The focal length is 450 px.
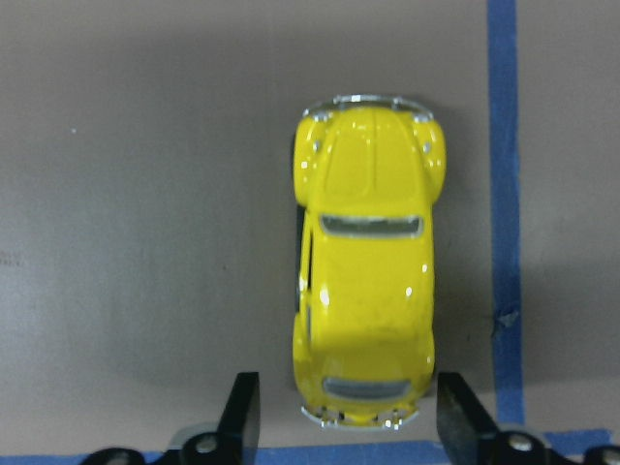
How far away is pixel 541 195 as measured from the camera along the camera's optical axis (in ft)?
0.549

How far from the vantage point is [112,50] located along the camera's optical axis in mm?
166

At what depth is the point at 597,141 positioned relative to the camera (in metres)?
0.165

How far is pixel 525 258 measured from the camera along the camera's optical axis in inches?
6.68

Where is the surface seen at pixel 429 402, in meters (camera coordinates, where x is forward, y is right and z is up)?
(0.176, 0.046, -0.066)

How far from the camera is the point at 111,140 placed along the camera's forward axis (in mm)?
169

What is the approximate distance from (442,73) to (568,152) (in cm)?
5.5

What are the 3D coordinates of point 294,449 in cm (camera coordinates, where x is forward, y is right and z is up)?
(17.9, -0.7, -8.6)

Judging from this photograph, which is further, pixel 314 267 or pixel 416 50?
pixel 416 50

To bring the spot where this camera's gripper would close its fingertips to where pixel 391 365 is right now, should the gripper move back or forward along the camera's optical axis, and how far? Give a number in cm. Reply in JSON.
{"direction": "back", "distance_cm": 2.3}

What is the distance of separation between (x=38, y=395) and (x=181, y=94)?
0.434 feet

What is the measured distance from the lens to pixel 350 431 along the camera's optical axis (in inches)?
6.98

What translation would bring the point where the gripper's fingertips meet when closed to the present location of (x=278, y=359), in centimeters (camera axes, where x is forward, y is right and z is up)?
(1.5, -2.6, 0.8)

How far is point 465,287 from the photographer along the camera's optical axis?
17.1cm

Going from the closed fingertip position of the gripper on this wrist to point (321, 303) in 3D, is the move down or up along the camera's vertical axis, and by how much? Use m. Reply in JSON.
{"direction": "up", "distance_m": 0.036}

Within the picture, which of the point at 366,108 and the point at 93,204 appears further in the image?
the point at 93,204

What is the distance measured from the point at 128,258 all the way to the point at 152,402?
2.30 inches

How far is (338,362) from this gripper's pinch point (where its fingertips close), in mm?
29

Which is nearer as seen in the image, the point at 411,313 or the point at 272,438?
the point at 411,313

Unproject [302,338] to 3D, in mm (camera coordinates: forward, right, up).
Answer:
(142, -3, -33)

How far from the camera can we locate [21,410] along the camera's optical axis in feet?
0.591

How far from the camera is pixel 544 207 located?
0.168 meters

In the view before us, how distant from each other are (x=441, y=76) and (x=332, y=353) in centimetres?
10.6

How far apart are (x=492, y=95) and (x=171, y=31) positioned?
0.120 m

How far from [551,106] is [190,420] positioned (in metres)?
0.183
